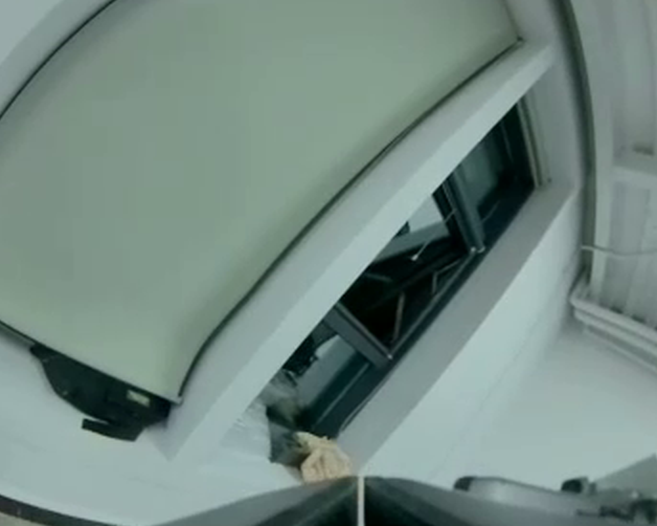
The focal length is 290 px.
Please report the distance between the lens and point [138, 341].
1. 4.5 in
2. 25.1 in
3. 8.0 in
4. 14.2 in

2

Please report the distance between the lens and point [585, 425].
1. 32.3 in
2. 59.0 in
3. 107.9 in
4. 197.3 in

2

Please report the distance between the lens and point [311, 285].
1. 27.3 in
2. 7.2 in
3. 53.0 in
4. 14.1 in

1

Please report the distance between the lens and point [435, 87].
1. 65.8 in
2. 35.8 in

2

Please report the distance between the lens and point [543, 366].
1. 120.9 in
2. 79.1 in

2

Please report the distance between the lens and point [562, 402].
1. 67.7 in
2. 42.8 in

1

